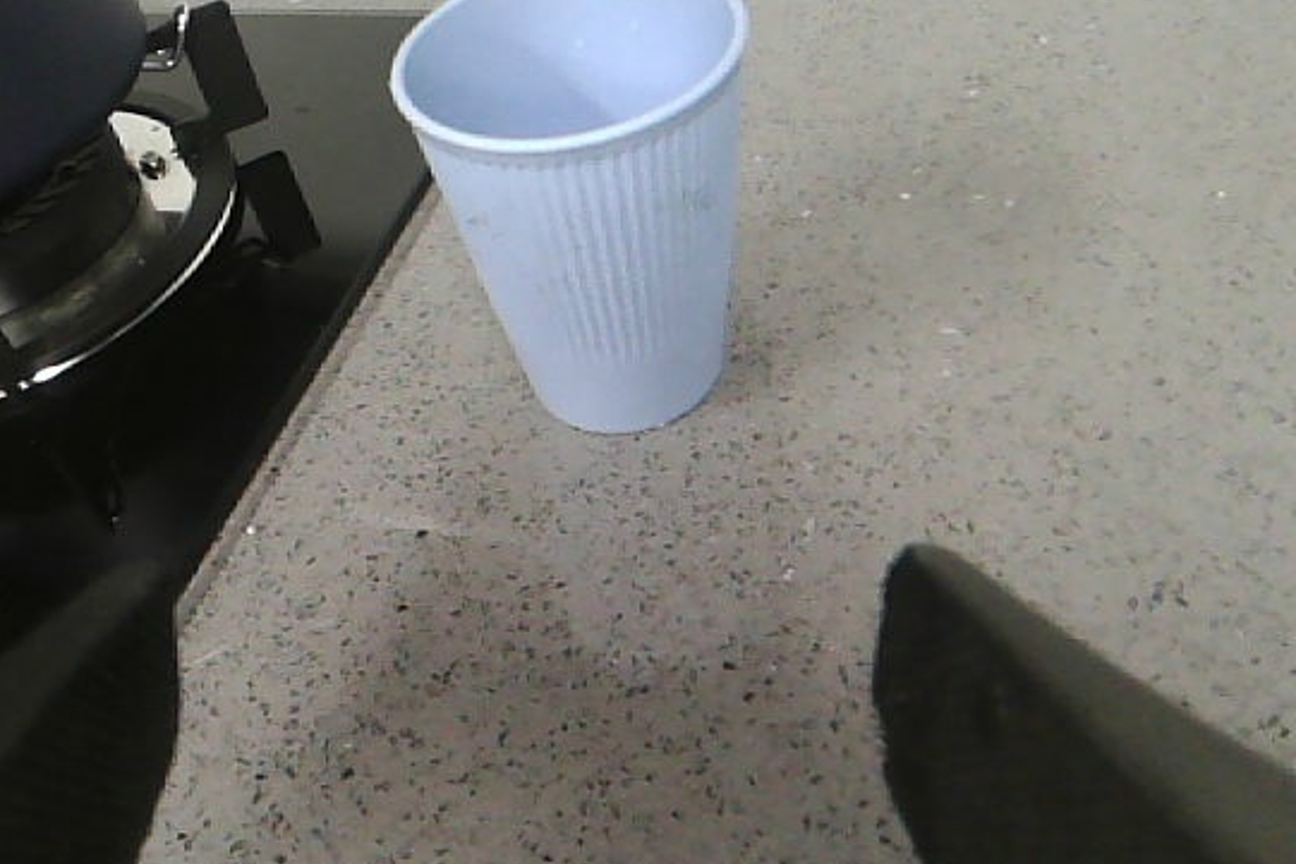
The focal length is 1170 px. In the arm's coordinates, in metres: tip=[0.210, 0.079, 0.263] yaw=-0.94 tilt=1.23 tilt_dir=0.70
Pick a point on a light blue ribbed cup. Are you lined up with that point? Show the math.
Light blue ribbed cup: pixel (590, 226)
Where the gripper would land if lowered vertically: below the picture
Gap right in the picture ≈ 0.002 m
Gap up in the picture ≈ 0.140 m
Picture right, in the arm's axes = (cos(yaw), sin(yaw)) = (cos(-0.94), sin(-0.94)) = (0.590, -0.808)
Picture up, in the arm's axes = (-sin(yaw), cos(yaw)) = (0.808, 0.590)
Move = gap right × picture right + gap up × picture up = 0.002 × (0.590, -0.808) + 0.140 × (0.808, 0.590) = (0.114, 0.081) m
New position = tip + move = (0.210, 0.079) + (0.114, 0.081) = (0.324, 0.160) m
Distance to move = √(0.114² + 0.081²) = 0.140 m
Lined up (within 0.02 m)? 0.140 ≥ 0.02, so no
